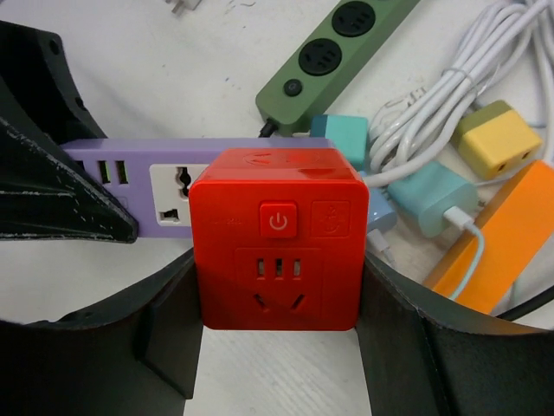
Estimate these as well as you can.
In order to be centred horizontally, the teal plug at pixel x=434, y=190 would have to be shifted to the left.
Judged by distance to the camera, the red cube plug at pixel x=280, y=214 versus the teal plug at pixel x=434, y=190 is closer.
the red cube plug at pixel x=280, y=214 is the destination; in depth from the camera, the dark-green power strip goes closer
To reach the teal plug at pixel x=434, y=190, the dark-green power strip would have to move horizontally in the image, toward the right.
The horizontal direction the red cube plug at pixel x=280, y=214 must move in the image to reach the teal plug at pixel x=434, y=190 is right.
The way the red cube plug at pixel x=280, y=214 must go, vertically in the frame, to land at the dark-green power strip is up.
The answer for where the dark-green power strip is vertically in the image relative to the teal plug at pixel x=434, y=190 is up.
